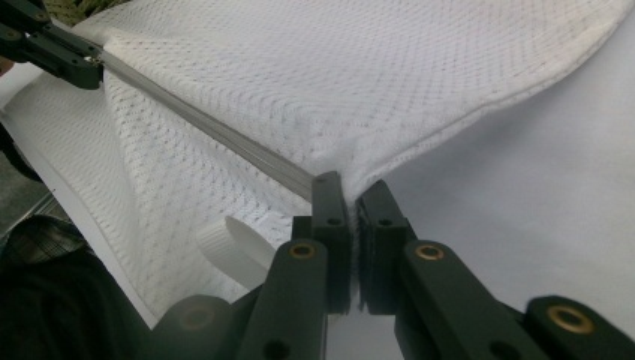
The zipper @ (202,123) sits 17.4cm from the camera.
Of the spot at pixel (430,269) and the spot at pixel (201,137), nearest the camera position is the spot at pixel (430,269).
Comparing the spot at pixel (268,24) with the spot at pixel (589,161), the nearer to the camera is the spot at pixel (589,161).
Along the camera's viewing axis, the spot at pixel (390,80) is 18.7cm out.
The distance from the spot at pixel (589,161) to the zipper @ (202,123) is 19.1cm.
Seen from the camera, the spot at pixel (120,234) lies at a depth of 19.1cm.
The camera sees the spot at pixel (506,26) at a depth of 20.4cm.
